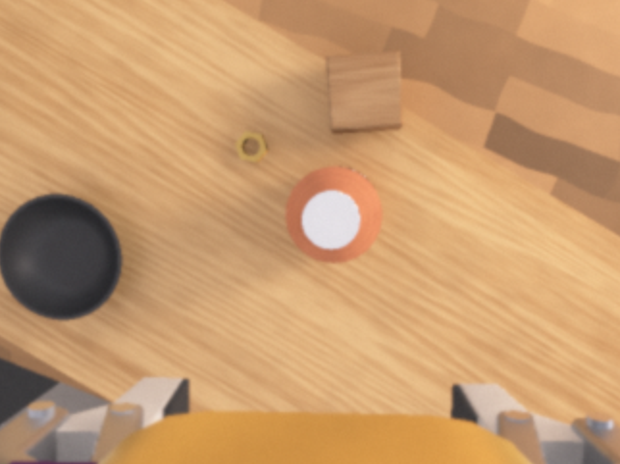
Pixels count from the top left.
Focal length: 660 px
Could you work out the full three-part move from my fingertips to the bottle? 0.6 cm right, 2.8 cm up and 19.9 cm forward
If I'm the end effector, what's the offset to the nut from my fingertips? 5.6 cm left, 6.6 cm up and 31.1 cm forward
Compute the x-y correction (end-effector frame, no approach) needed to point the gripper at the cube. 2.6 cm right and 9.9 cm up
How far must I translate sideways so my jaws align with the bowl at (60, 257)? 18.9 cm left
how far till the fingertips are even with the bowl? Roughly 32.4 cm
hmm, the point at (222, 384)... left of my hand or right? Left
